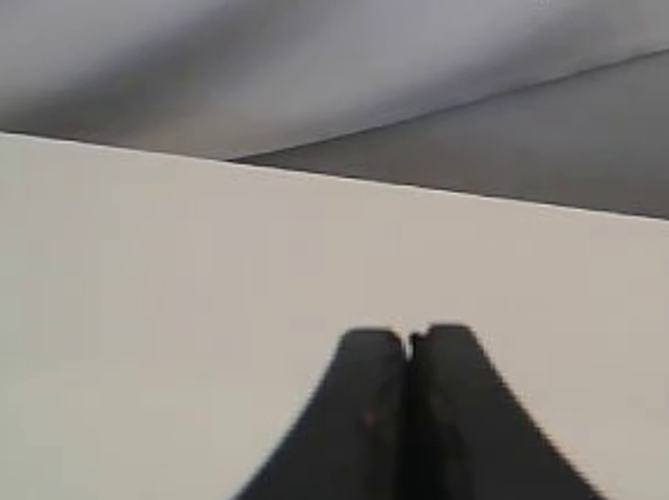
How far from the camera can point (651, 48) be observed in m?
0.934

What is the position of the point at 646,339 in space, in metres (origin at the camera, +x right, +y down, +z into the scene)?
(0.160, 0.046, 0.592)

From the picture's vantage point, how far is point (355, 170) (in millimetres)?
987

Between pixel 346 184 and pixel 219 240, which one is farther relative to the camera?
pixel 346 184

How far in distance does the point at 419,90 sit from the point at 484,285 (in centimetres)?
36.3

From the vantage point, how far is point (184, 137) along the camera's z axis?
96.8 centimetres

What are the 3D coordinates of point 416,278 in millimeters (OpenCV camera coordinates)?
(44, 15, 614)

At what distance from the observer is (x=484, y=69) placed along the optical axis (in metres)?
0.940

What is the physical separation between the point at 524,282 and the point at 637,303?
6.2 cm

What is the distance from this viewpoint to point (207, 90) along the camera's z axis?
3.129 feet

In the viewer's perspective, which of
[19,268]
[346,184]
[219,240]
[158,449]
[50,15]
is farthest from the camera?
[50,15]

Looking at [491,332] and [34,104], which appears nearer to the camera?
[491,332]

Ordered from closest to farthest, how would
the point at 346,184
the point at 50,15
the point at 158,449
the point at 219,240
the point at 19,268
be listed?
the point at 158,449 → the point at 19,268 → the point at 219,240 → the point at 346,184 → the point at 50,15

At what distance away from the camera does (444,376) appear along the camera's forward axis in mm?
104

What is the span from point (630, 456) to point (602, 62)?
51.0 cm

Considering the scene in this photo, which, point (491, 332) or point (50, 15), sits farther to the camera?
point (50, 15)

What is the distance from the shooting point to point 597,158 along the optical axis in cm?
98.8

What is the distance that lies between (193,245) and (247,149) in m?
0.366

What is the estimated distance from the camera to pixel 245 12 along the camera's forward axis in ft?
3.002

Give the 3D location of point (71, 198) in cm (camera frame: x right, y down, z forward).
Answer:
(-14.4, -2.9, 64.5)

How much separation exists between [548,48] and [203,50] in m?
0.282

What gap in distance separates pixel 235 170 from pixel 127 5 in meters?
0.269

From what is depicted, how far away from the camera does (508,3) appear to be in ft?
2.992
